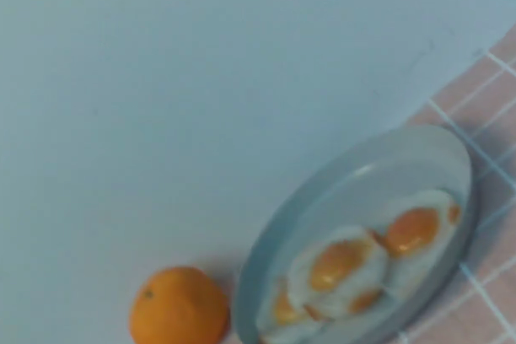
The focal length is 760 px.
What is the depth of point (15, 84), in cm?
52.4
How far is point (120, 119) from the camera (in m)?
0.542
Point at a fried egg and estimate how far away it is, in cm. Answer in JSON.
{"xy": [337, 271], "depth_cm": 46.8}
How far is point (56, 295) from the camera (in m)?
0.622
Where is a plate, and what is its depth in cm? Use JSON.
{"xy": [411, 159], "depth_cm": 50.2}
